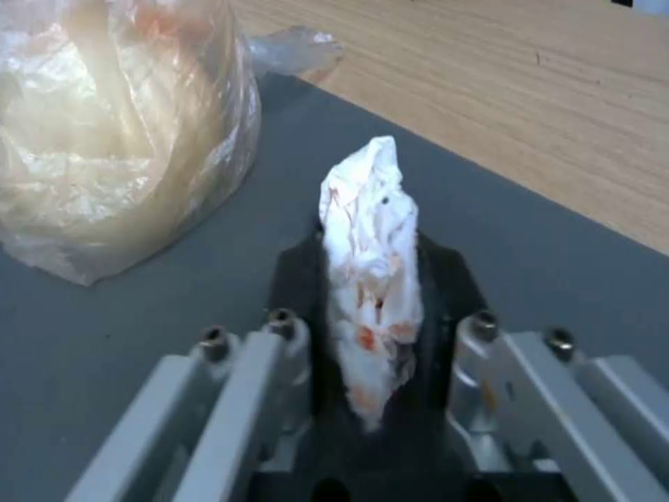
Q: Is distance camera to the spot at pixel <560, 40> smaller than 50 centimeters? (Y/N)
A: Y
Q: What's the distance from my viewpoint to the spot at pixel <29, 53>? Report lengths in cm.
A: 8.1 centimeters
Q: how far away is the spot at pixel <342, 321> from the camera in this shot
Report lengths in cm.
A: 9.0 centimeters
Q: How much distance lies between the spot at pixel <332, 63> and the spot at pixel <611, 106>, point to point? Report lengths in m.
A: 0.151 meters
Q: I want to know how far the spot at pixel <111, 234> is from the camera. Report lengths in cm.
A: 9.5 centimeters
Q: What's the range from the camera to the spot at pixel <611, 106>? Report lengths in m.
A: 0.179 meters
